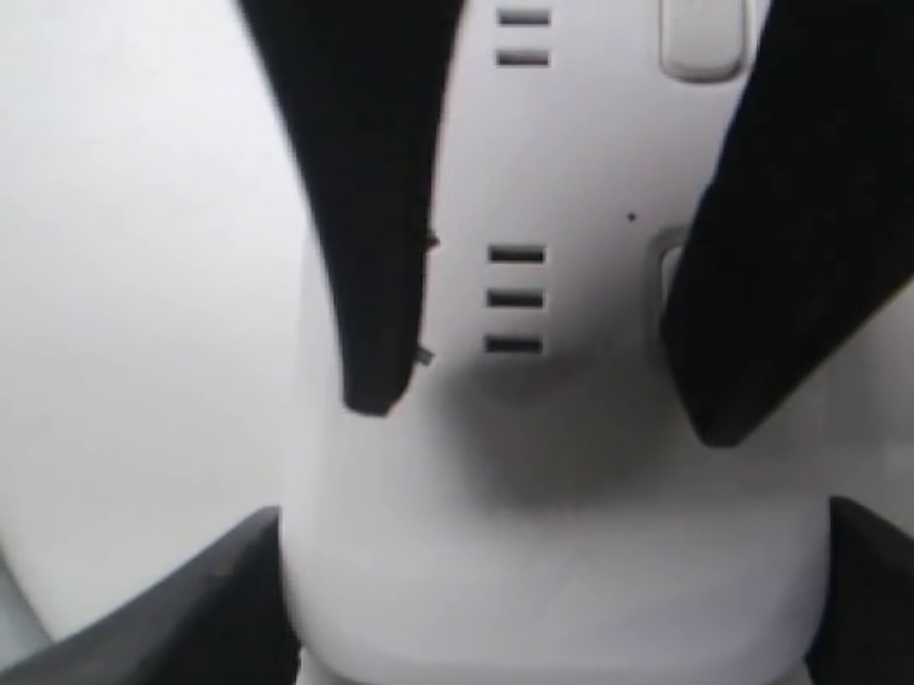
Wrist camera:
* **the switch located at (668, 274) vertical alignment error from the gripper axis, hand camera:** 4 cm up.
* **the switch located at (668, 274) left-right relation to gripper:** Right.
